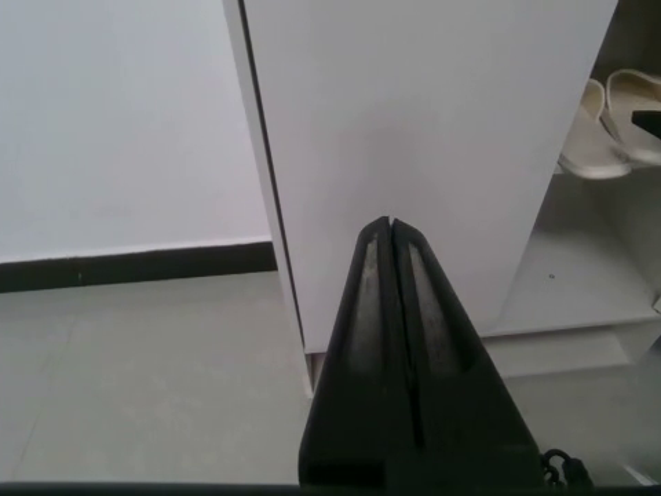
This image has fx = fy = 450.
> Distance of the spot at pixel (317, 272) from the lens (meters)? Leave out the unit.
0.351
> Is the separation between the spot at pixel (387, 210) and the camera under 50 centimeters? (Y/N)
Y.
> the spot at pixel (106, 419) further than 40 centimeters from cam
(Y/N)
Y.
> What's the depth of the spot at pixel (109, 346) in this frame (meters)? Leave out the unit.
0.584
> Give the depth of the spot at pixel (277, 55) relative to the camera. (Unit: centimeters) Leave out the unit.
23.0
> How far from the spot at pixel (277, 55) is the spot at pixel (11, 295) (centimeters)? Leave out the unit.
60.6
